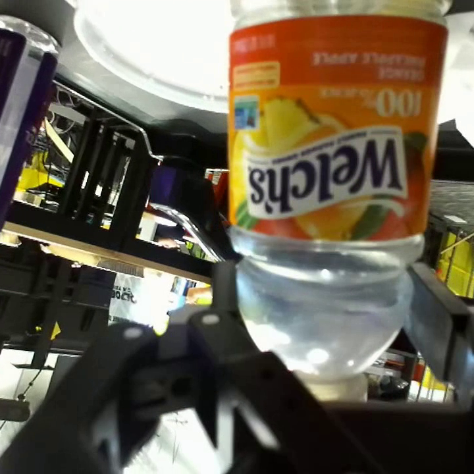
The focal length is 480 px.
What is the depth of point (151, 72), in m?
0.313
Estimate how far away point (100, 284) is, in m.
3.707
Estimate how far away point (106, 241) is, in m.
2.340
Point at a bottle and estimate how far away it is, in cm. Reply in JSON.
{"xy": [336, 60], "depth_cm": 11.8}
